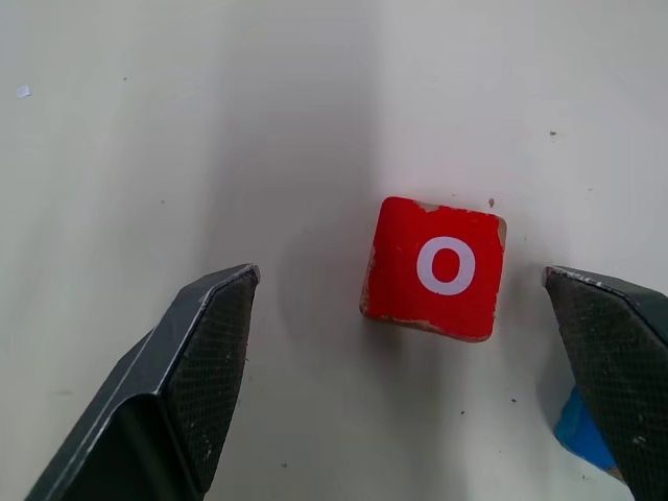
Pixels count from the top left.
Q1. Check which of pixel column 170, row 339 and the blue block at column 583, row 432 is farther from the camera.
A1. blue block at column 583, row 432

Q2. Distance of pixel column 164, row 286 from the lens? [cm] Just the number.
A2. 11.3

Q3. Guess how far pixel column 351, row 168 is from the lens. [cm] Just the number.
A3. 12.0

